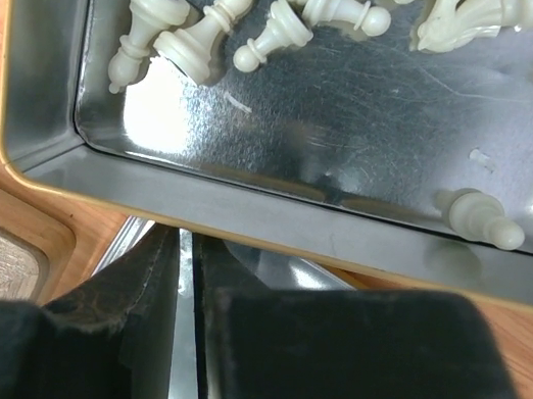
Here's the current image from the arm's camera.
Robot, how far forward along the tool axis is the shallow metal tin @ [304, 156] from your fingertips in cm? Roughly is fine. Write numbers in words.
two centimetres
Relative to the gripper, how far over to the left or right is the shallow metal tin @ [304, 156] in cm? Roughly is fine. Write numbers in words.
right by four centimetres
